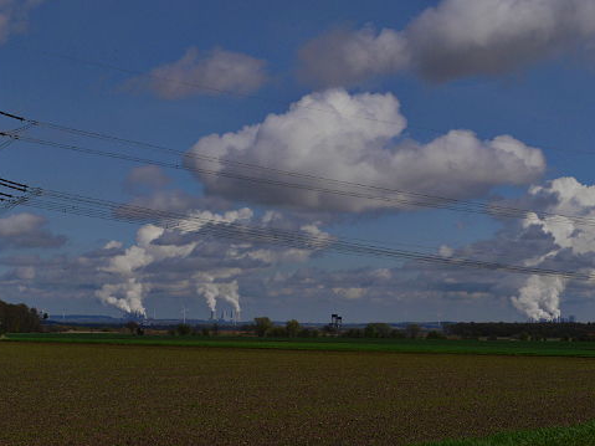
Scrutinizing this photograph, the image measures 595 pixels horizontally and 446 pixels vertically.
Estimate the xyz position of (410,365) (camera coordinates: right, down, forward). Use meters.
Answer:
(7.78, 9.83, 57.63)

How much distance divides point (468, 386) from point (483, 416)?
43.0 ft

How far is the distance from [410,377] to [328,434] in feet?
79.4

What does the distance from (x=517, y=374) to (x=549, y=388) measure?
37.9ft

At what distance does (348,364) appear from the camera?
5989cm

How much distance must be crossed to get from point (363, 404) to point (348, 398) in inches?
104

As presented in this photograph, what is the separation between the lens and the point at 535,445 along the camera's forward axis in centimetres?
1745

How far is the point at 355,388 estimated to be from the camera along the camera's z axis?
3661 cm

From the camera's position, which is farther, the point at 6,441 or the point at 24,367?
the point at 24,367

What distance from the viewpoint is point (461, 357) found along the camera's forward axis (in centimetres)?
7686

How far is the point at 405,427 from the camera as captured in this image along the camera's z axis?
2215cm

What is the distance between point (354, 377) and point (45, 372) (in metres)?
18.1

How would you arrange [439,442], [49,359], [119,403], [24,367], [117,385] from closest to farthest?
1. [439,442]
2. [119,403]
3. [117,385]
4. [24,367]
5. [49,359]

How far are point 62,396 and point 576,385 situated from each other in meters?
22.9

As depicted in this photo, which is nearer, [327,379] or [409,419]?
[409,419]

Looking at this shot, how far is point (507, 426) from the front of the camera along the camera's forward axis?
873 inches

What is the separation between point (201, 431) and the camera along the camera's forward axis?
72.6 feet

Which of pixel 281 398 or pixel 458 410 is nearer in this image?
pixel 458 410

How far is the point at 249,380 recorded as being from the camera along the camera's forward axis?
4198cm

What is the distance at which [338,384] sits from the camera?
1540 inches

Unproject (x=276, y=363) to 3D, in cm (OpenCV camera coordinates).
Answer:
(-152, 1018, 6121)

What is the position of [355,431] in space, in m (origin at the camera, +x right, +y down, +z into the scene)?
(1.50, 5.35, 21.55)

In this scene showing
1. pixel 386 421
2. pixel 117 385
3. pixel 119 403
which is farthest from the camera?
pixel 117 385
